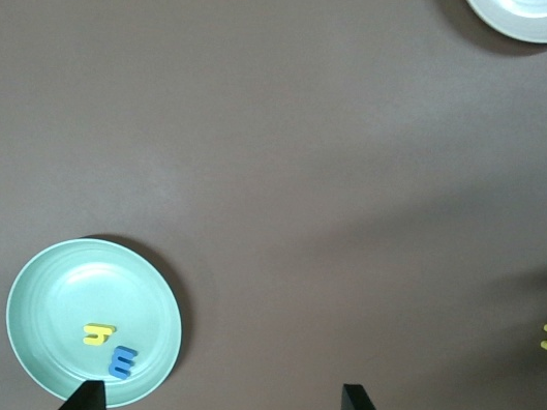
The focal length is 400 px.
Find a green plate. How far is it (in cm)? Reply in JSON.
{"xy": [80, 283], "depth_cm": 45.9}
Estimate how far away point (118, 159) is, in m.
0.437
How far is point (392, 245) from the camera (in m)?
0.445
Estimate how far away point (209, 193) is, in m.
0.441
